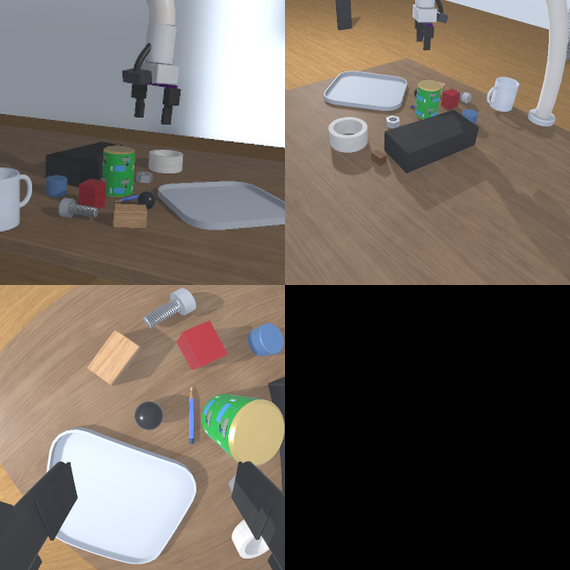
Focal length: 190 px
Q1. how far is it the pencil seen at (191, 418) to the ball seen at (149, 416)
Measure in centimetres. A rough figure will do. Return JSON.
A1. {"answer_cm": 7}

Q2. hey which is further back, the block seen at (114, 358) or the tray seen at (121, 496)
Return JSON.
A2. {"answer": "tray"}

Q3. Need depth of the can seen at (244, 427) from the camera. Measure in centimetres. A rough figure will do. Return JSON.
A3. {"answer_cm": 16}

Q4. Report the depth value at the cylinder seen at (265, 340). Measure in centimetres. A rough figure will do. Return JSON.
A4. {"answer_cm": 20}

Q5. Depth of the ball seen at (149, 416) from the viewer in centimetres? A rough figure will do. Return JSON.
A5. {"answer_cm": 23}

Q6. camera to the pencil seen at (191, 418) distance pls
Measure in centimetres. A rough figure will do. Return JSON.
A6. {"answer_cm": 26}

